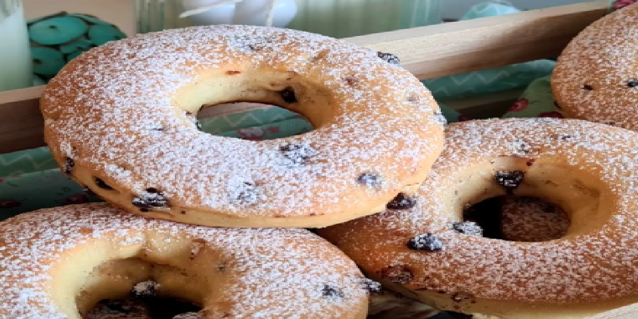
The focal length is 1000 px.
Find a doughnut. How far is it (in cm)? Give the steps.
Pixel: (232, 175)
Opposite edges: (44, 118), (443, 137)
Apparent size = √((443 - 44)² + (137 - 118)²) = 399 px
Actual size ≈ 8.8 cm
Distance from the camera = focal length × actual size / apparent size = 1000 × 8.8 / 399 = 22.1 cm
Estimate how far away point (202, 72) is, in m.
0.237
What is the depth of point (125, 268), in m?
0.219
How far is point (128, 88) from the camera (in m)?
0.227
